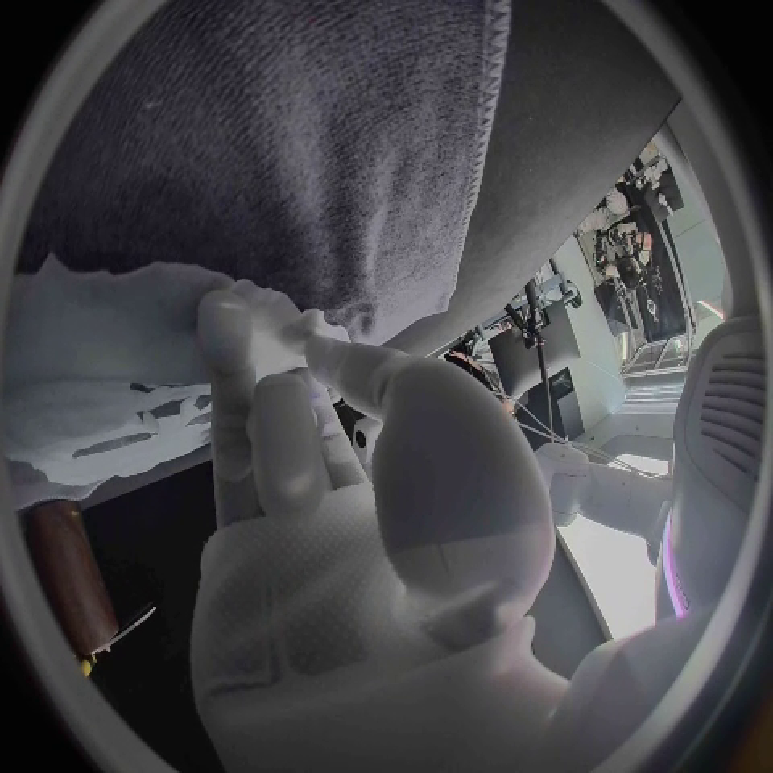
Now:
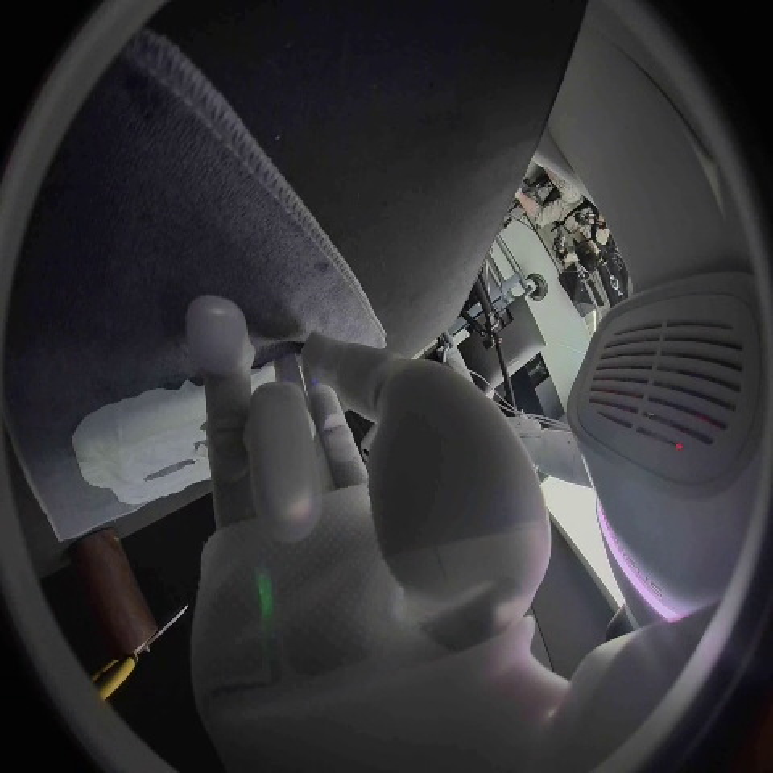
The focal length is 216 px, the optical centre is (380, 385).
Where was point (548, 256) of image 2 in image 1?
[586, 265]
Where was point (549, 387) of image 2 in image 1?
[573, 402]
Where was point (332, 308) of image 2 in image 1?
[422, 162]
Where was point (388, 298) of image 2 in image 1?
[487, 221]
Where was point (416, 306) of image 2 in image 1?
[495, 263]
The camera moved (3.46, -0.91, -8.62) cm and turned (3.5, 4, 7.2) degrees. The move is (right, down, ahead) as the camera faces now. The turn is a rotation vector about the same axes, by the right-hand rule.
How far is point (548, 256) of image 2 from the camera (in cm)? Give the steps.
Same point in image 1: (586, 265)
Lens distortion: too large to triangulate
Depth: about 178.8 cm
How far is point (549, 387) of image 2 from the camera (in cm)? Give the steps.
Same point in image 1: (573, 402)
Lens distortion: too large to triangulate
Depth: about 194.4 cm
